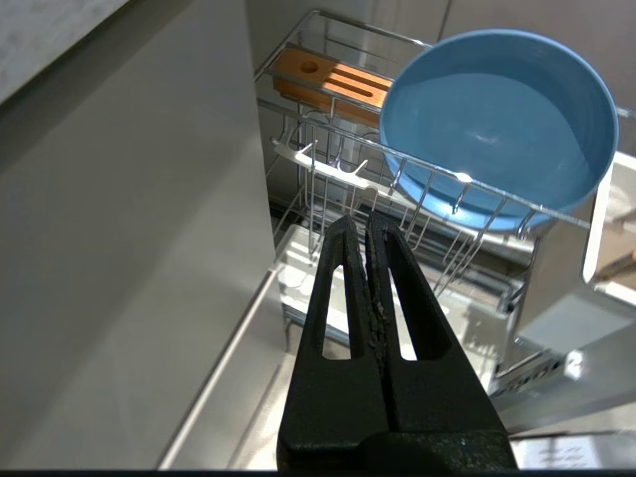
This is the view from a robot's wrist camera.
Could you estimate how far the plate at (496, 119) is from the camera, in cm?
The camera is separated from the plate at (496, 119) by 40.3 centimeters.
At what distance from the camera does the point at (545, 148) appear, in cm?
Relative to the camera, the point at (545, 148) sits at a depth of 39.6 centimeters.
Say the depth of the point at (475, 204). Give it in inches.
Measured from the camera, the point at (475, 204) is 17.8 inches away.
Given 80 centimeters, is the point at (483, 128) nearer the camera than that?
Yes.
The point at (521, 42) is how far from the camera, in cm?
The point at (521, 42) appears at a camera distance of 33.7 centimeters.
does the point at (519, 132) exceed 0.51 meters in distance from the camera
No.
